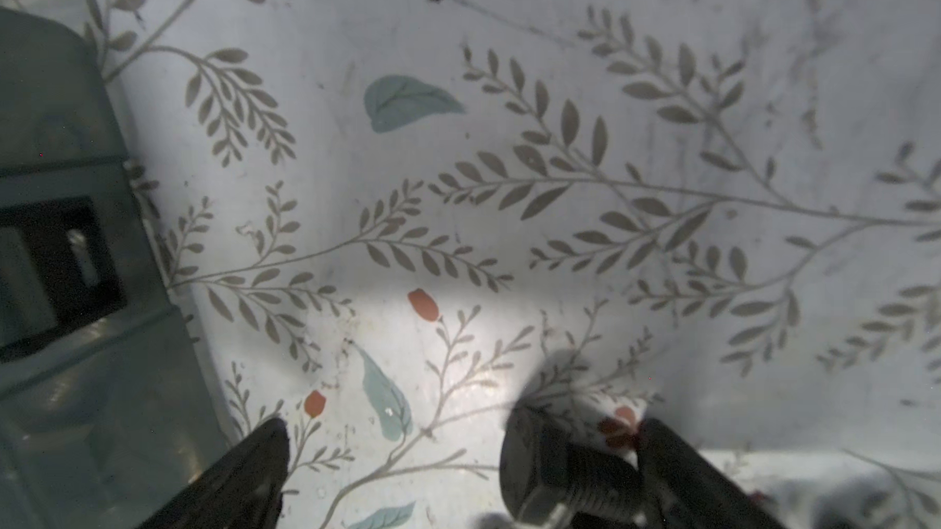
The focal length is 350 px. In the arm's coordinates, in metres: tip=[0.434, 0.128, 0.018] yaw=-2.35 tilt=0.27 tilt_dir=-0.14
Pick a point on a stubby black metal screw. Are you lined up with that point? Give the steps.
Stubby black metal screw: pixel (554, 474)
Where the gripper would land: (464, 415)
Error right in the image ≈ 0.024 m
Error up in the image ≈ 0.001 m
Image right, in the arm's axes = (cos(yaw), sin(yaw)) = (cos(-2.35), sin(-2.35)) = (-0.703, -0.711)
Image up, in the arm's axes = (-sin(yaw), cos(yaw)) = (0.711, -0.703)
Move = error right × image right + error up × image up = 0.024 × (-0.703, -0.711) + 0.001 × (0.711, -0.703) = (-0.016, -0.018) m
Goal = tip + move = (0.434, 0.128) + (-0.016, -0.018) = (0.418, 0.110) m
Length of the move = √((-0.016)² + (-0.018)²) = 0.024 m
Lined up (within 0.02 m)? 0.024 ≥ 0.02, so no
